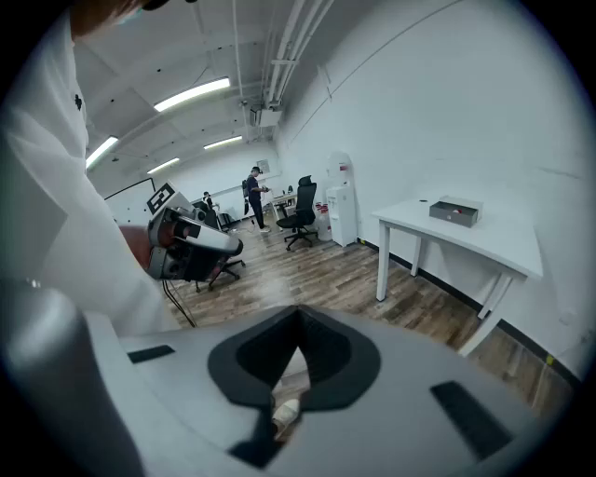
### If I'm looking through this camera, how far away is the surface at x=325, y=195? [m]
I'd estimate 2.58 m.

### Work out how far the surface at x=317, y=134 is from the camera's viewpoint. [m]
Its depth is about 2.07 m.

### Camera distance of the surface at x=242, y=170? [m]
4.50 m, roughly.

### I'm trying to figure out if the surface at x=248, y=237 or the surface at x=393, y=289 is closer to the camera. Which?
The surface at x=393, y=289 is nearer the lens.

